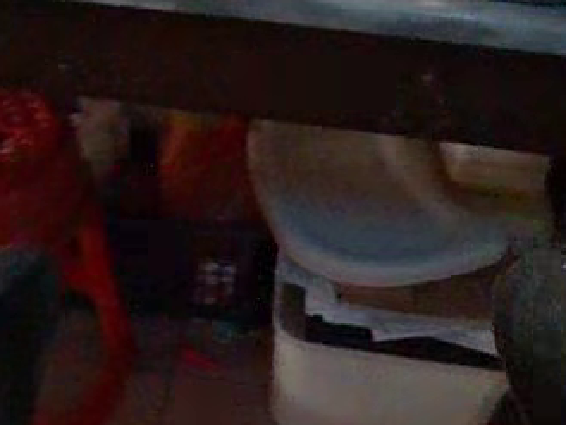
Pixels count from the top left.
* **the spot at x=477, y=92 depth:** 42 cm
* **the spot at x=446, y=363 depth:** 90 cm
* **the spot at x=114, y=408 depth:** 100 cm
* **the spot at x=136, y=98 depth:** 43 cm
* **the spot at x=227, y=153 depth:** 91 cm
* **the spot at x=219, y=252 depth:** 102 cm
